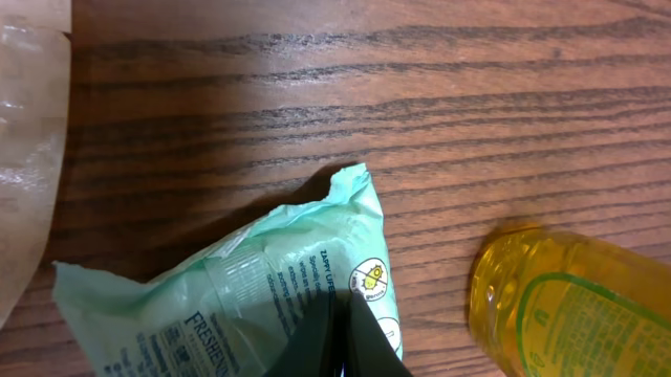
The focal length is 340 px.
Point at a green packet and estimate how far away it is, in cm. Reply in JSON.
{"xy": [203, 323], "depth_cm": 8.7}
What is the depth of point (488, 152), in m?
0.121
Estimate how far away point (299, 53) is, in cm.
9.3
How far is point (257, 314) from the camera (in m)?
0.090
